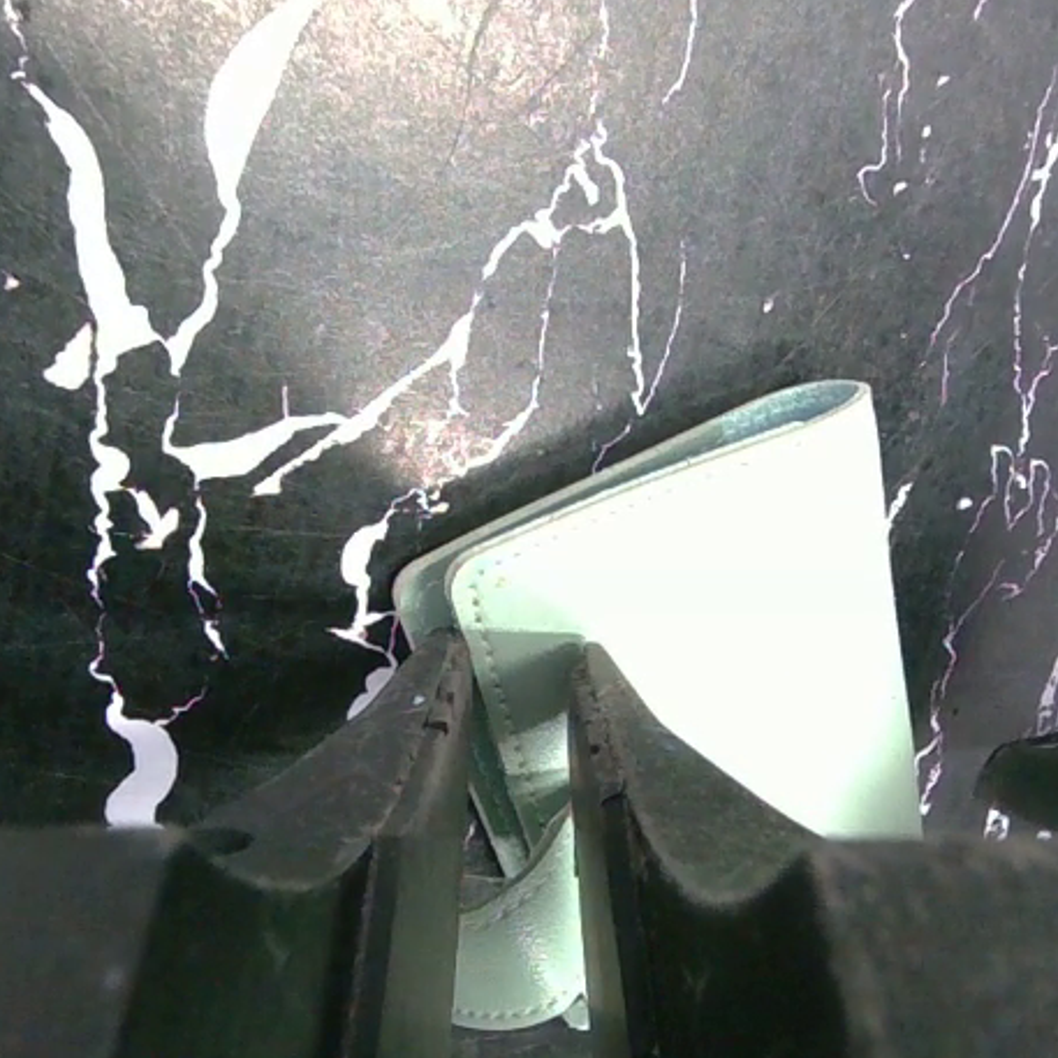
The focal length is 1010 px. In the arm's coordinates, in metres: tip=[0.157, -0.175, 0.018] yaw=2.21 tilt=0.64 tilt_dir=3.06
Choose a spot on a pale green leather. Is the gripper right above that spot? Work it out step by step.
Pale green leather: pixel (702, 561)
Where the gripper would land: (514, 660)
Offset right in the picture: about 0.028 m
Offset up in the picture: about 0.013 m
Picture right, in the arm's axes = (cos(yaw), sin(yaw)) = (cos(2.21), sin(2.21)) = (-0.597, 0.803)
Picture up, in the arm's axes = (-sin(yaw), cos(yaw)) = (-0.803, -0.597)
Move = offset right * picture right + offset up * picture up = 0.028 * (-0.597, 0.803) + 0.013 * (-0.803, -0.597) = (-0.027, 0.015) m
Target = tip + move = (0.157, -0.175) + (-0.027, 0.015) = (0.130, -0.160) m
Distance to move = sqrt((-0.027)^2 + 0.015^2) = 0.031 m
Lined up (within 0.02 m)? 0.031 >= 0.02, so no
